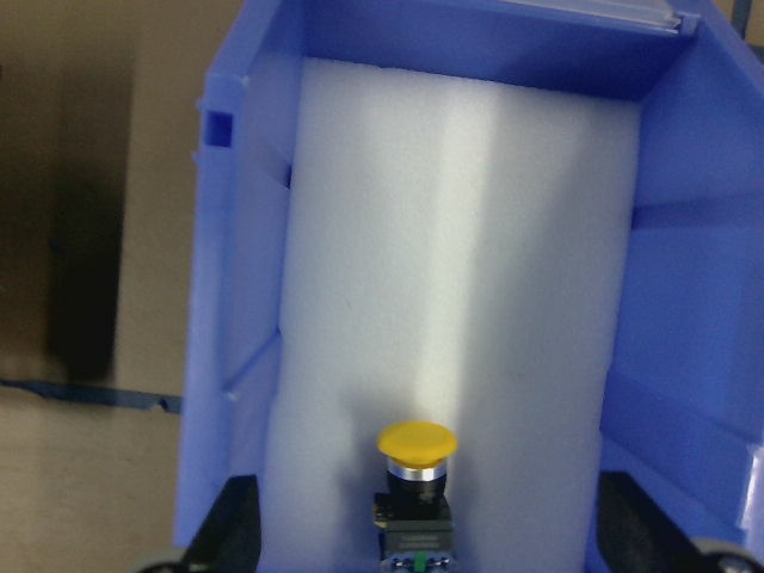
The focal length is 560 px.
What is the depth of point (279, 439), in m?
0.283
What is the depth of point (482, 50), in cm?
26.2
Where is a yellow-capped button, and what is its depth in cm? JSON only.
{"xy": [418, 444], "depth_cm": 26.7}
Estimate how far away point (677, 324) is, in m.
0.240
